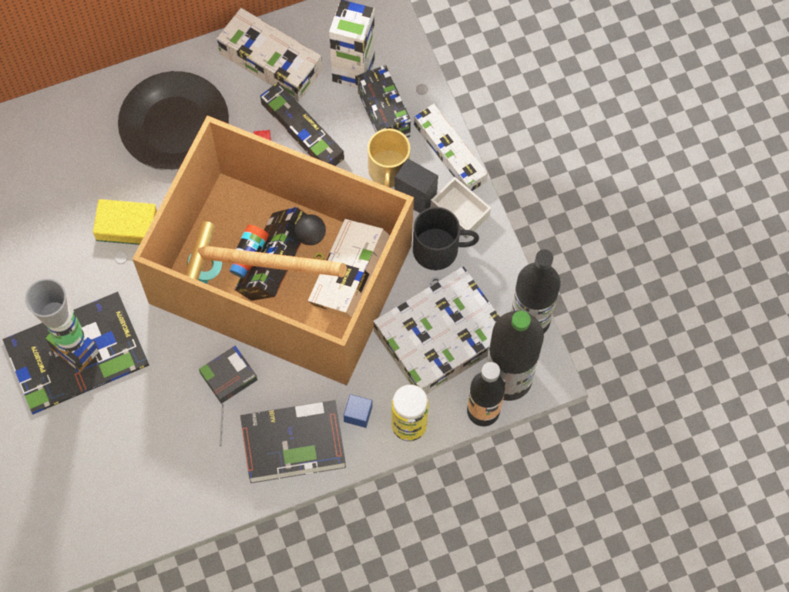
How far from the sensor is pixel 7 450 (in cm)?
306.5

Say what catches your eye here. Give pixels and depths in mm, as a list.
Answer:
- book [293, 441]: 3038 mm
- sponge [122, 221]: 3181 mm

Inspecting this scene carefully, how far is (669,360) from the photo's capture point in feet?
13.14

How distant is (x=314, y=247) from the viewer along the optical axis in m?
3.20

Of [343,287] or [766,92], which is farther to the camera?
[766,92]

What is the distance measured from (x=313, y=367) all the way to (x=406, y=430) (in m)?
0.22

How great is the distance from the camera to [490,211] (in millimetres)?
3211

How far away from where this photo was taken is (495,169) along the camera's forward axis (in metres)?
4.17

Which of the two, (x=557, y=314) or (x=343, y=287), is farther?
(x=557, y=314)

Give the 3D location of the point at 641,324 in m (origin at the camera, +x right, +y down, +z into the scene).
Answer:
(0.581, 0.068, 4.035)

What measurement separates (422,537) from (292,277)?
920mm

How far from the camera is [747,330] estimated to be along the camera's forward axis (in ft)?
13.23

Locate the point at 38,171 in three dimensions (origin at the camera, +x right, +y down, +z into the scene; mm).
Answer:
(-675, -236, 3259)

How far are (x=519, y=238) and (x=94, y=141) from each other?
3.986 ft

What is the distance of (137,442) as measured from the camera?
307.2 cm

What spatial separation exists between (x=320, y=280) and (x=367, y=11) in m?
0.51

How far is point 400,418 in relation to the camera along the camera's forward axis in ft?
9.70
